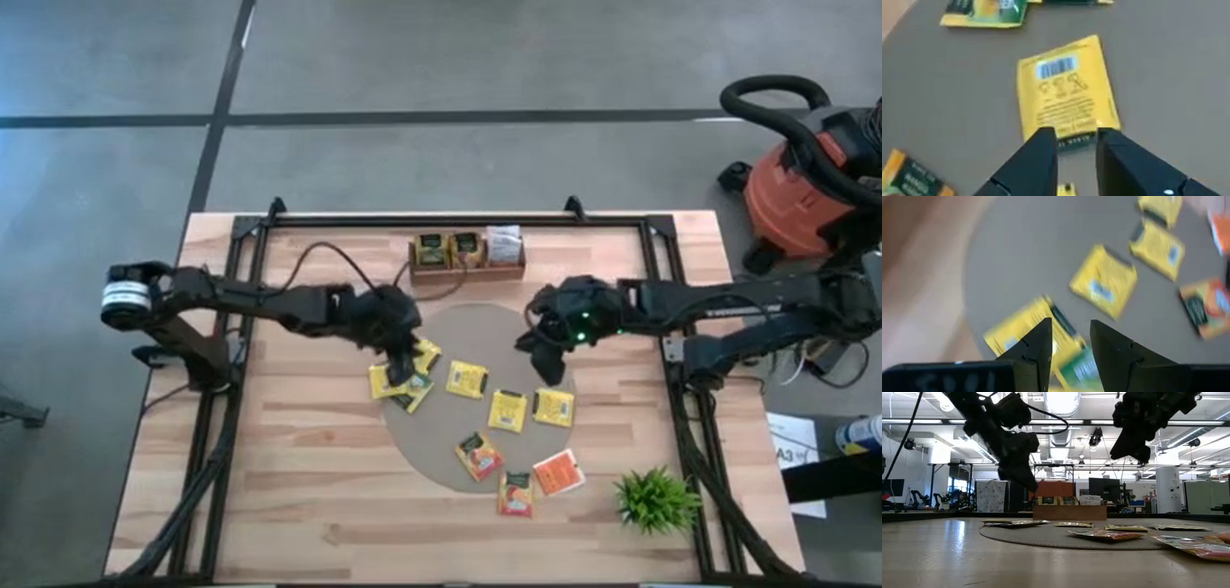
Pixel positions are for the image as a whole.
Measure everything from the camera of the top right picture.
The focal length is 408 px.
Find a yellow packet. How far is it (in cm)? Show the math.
Pixel: (1069, 91)
Edges: (1017, 105), (1109, 82)
Size in the image = sqrt((1109 - 1017)**2 + (105 - 82)**2) = 95 px
Actual size ~ 6.6 cm
Distance from the camera = focal length * actual size / size in the image = 408 * 6.6 / 95 = 28.3 cm
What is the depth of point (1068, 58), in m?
0.283
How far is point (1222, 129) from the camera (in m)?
0.235
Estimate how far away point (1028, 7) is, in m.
0.317
